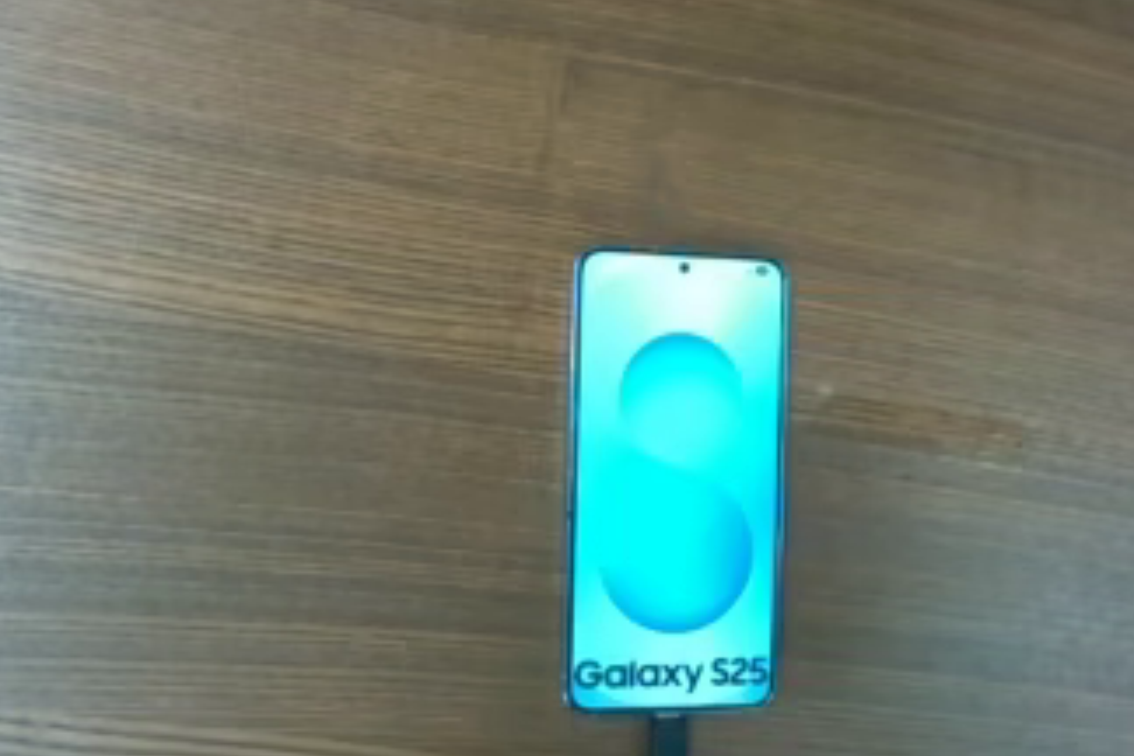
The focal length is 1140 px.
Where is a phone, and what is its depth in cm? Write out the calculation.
Position in the image: (680, 313)
Edges: (668, 712), (683, 254)
Size in pixels = √((683 - 668)² + (712 - 254)²) = 458 px
Physical size ≈ 14.4 cm
Depth = focal length · physical size / size in pixels = 1140 · 14.4 / 458 = 35.8 cm
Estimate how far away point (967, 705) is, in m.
0.39
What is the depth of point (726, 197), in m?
0.37
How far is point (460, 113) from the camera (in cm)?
34.7
